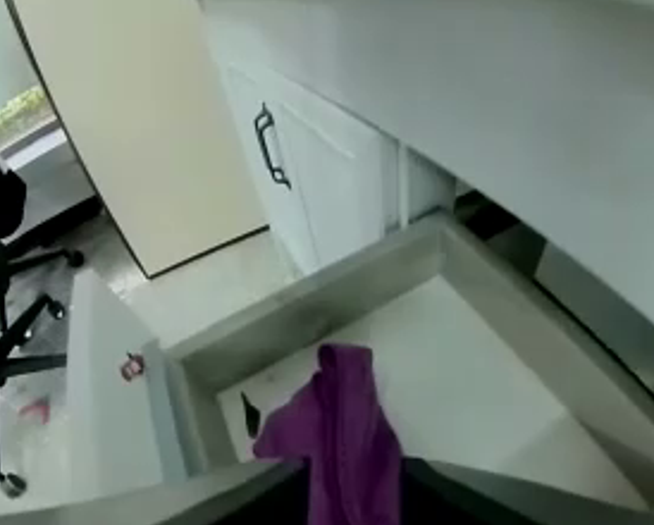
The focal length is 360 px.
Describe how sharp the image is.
Somewhat blurry and soft.

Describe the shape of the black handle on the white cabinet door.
It is a long, narrow bar that stands out from the door.

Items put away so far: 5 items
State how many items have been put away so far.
5 items

Which is farther from the spot the photo was taken from, the surface at (385, 89) or the surface at (227, 399)?
the surface at (227, 399)

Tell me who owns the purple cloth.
I can't tell who owns it from the photo.

The drawer at (533, 378) from the surface at (347, 266), distance?
15.5 cm

